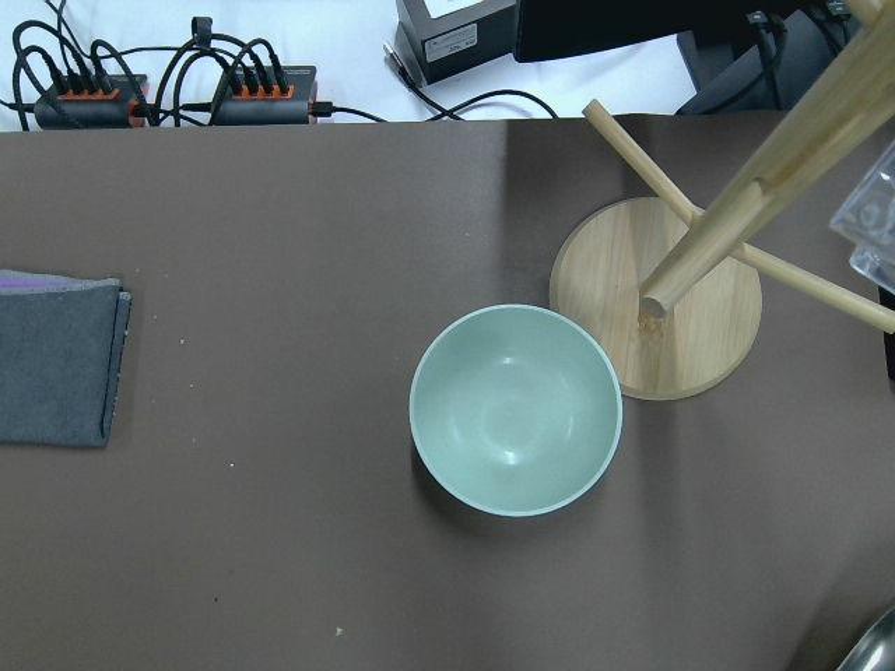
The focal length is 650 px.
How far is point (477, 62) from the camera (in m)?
0.627
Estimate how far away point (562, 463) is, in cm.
43.3
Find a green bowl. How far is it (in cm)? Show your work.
Pixel: (513, 390)
Endpoints: (410, 410), (621, 410)
Apparent span = 621 - 410 = 211 px
Actual span ~ 13.4 cm
Depth = focal length * actual span / apparent span = 650 * 13.4 / 211 = 41.3 cm
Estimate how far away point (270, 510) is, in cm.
46.2
